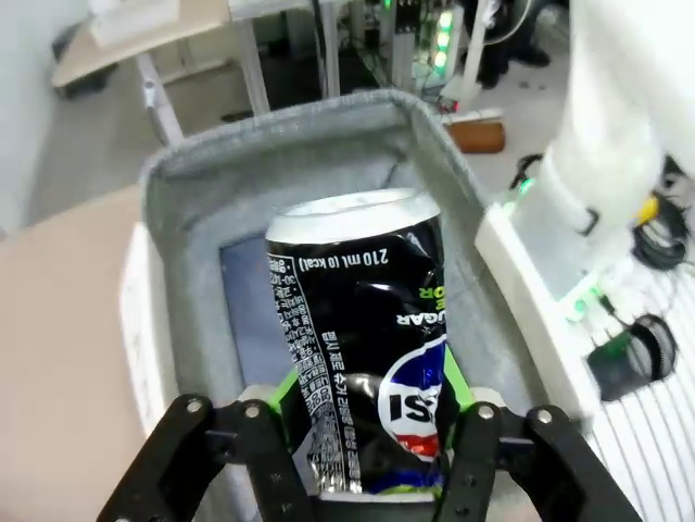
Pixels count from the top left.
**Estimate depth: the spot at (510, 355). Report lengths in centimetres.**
~26.1 cm

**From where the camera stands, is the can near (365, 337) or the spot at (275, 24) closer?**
The can near (365, 337)

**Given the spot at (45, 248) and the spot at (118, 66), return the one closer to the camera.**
The spot at (45, 248)

